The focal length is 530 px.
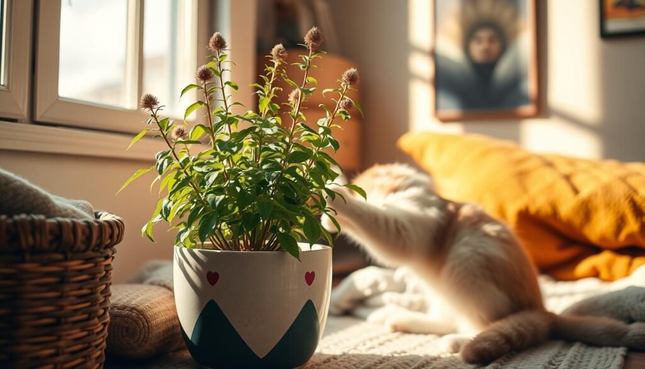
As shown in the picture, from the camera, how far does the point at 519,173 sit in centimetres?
151

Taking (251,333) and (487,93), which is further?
(487,93)

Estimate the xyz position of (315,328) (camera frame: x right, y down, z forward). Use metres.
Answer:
(-0.01, 0.22, 0.80)

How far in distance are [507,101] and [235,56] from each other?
100 centimetres

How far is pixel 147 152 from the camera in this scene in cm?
131

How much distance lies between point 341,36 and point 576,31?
0.91 metres

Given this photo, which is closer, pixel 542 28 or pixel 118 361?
pixel 118 361

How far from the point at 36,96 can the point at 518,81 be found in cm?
157

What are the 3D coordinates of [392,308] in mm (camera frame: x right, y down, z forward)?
(170, 301, 1286)

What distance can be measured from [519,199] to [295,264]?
3.00 ft

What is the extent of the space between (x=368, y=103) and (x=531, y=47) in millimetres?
650

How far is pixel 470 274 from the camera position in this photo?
1079 mm

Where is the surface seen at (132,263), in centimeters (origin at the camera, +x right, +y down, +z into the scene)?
(-46, 19, 127)

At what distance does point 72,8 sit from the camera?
1.22 meters

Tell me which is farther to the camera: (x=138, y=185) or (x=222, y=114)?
(x=138, y=185)

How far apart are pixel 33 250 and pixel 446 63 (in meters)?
1.74

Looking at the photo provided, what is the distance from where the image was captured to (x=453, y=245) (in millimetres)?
1161

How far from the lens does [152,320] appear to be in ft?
2.82

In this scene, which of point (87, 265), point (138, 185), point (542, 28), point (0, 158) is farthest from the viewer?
point (542, 28)

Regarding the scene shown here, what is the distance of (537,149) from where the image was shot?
1927mm

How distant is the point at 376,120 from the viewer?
2.17 m

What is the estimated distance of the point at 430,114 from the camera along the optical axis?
2068 millimetres

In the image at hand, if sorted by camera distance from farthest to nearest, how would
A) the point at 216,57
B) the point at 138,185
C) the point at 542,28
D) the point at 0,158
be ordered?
the point at 542,28 > the point at 138,185 > the point at 0,158 > the point at 216,57
